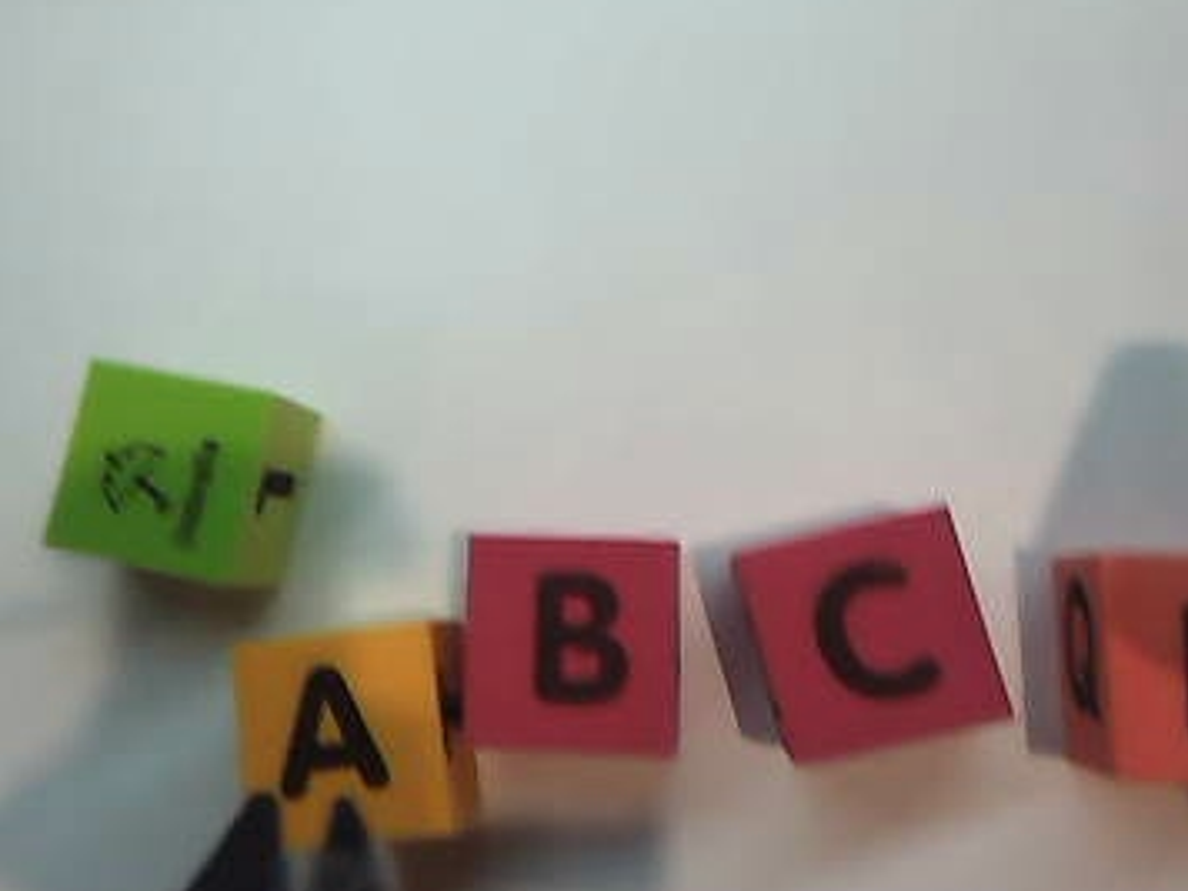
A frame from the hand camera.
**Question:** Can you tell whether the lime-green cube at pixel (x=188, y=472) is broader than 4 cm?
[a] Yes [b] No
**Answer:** [a] Yes

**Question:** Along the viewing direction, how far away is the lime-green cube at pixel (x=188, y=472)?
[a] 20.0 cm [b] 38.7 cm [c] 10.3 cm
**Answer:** [b] 38.7 cm

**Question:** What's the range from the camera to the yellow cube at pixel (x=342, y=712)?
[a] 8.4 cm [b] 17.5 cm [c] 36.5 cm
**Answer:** [c] 36.5 cm

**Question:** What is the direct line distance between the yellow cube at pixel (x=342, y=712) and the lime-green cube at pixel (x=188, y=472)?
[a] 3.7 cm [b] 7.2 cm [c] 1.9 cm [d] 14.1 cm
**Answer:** [b] 7.2 cm

